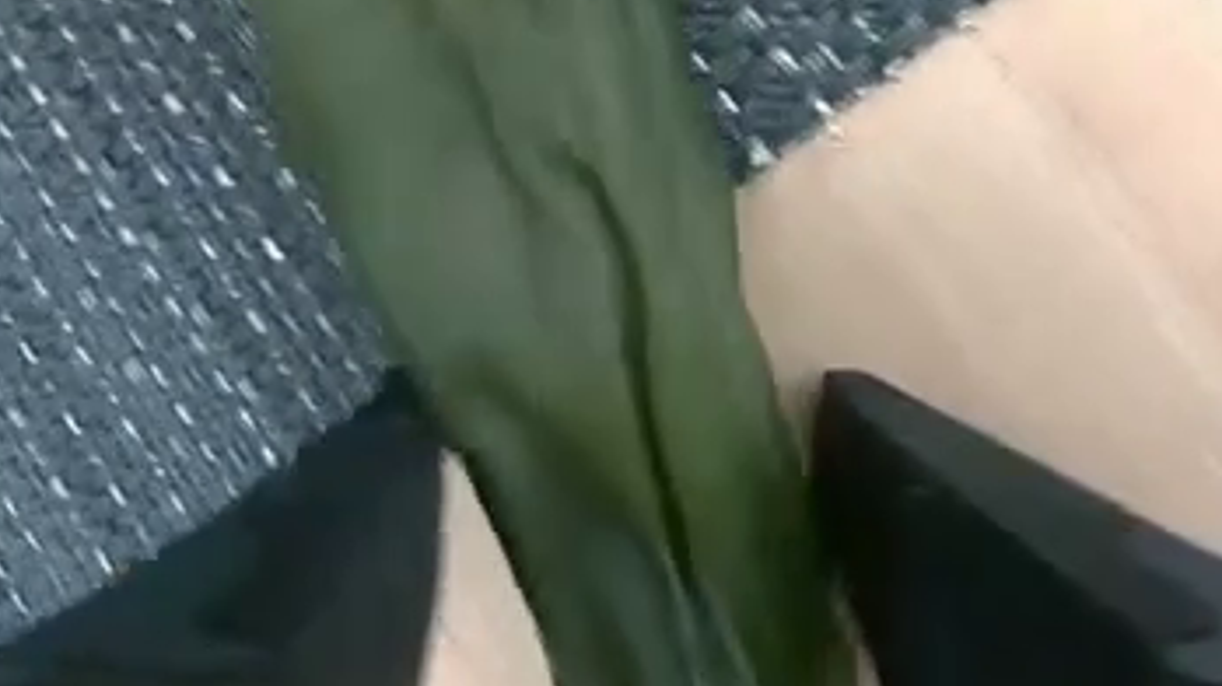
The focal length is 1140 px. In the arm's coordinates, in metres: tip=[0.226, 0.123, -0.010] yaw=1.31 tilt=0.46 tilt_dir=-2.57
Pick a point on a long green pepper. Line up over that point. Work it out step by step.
Long green pepper: at (484, 176)
Spot straight below the gripper: (643, 411)
Error right in the image ≈ -0.012 m
Error up in the image ≈ 0.023 m
Image right, in the arm's axes = (cos(yaw), sin(yaw)) = (cos(1.31), sin(1.31)) = (0.258, 0.966)
Image up, in the arm's axes = (-sin(yaw), cos(yaw)) = (-0.966, 0.258)
Move = error right × image right + error up × image up = -0.012 × (0.258, 0.966) + 0.023 × (-0.966, 0.258) = (-0.025, -0.006) m
New position = tip + move = (0.226, 0.123) + (-0.025, -0.006) = (0.201, 0.117) m
Distance to move = √((-0.025)² + (-0.006)²) = 0.026 m
Lined up to begin with (within 0.02 m)? 0.026 ≥ 0.02, so no
